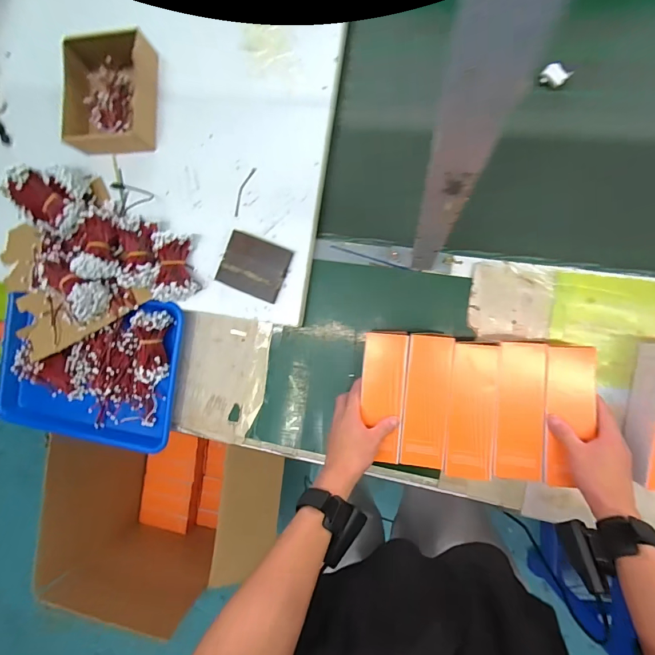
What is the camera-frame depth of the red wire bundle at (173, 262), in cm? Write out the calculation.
Edge pixels: (176, 235), (176, 301)
True size parallel to the image plane ≈ 10.1 cm
Size in pixels = 301 - 235 = 66 px
Focal length ≈ 380 px
Distance = focal length · true size / size in pixels = 380 · 10.1 / 66 = 58.2 cm
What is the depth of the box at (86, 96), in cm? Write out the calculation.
Edge pixels: (112, 31), (112, 154)
True size parallel to the image plane ≈ 19.4 cm
Size in pixels = 154 - 31 = 123 px
Distance = focal length · true size / size in pixels = 380 · 19.4 / 123 = 59.9 cm
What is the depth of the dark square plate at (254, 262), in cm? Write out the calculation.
Edge pixels: (223, 254), (285, 278)
True size parallel to the image plane ≈ 10.0 cm
Size in pixels = √((285 - 223)² + (278 - 254)²) = 66 px
Distance = focal length · true size / size in pixels = 380 · 10.0 / 66 = 57.6 cm
